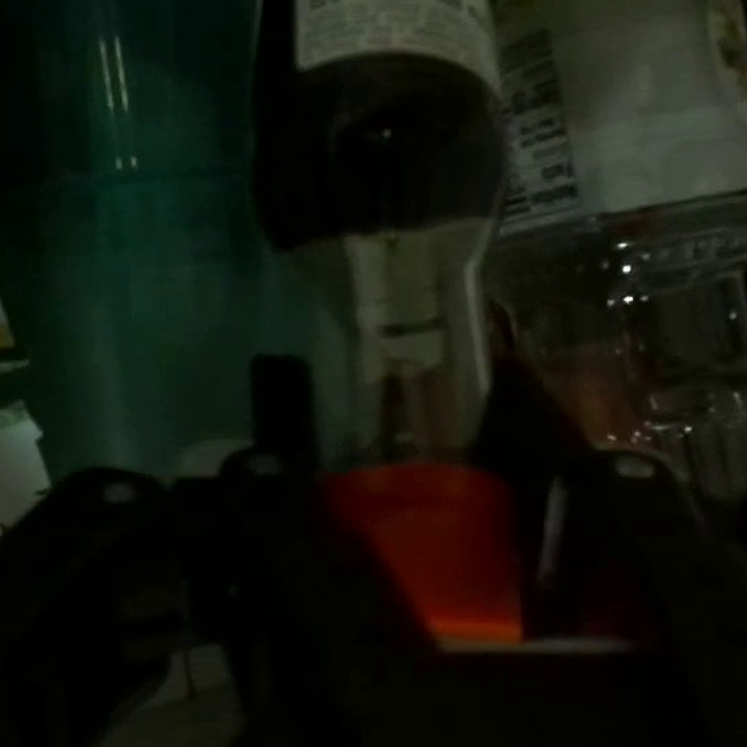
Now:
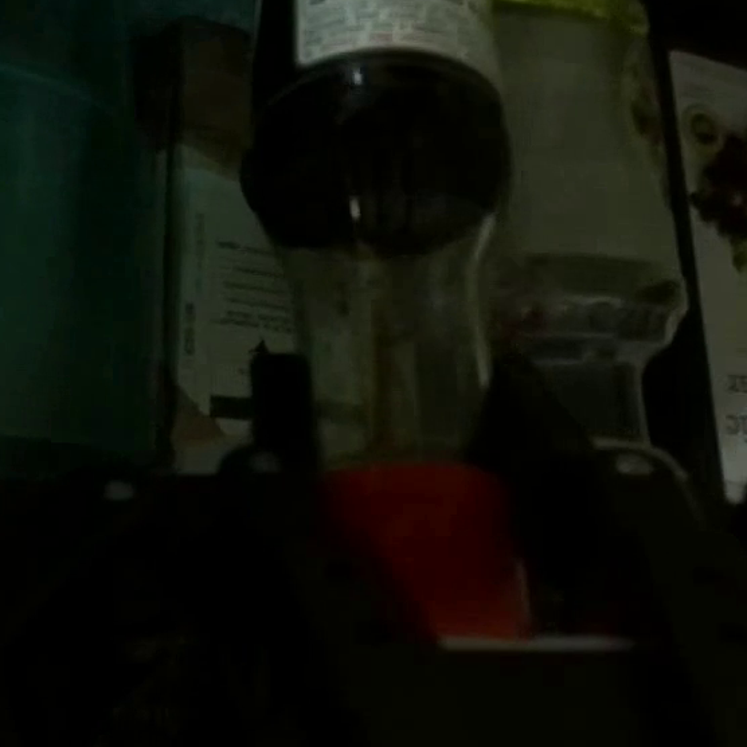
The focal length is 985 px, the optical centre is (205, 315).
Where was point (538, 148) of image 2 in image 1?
[635, 107]
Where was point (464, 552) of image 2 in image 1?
moved
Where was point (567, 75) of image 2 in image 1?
[657, 30]
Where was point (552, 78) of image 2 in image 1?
[643, 36]
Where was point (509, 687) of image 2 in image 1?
on the gripper
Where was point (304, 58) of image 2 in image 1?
moved
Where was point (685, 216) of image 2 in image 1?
out of view
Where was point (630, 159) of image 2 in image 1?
[721, 97]
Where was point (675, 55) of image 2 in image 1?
out of view
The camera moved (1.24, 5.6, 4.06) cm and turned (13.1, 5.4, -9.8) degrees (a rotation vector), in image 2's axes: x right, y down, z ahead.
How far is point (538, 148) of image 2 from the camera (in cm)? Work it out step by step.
In image 1: (635, 107)
Lens distortion: small
Without the rotation = (635, 107) rotated by (-13.1, -5.4, 9.8) degrees = (532, 402)
Disparity in y = 402 - 148 = 254 px
Pixels from centre = 402 - 315 = 87 px
Depth = (focal length × move down - pixels from centre × move ahead) / disparity = (985 × 5.6 - 87 × 4.06) / 254 = (5516 - 353.22) / 254 = 5162.78 / 254 = 20.3 cm
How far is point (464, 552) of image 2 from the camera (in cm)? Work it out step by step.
In image 1: it moved, so can't triangulate
Depth by eye ≈ 13.8 cm
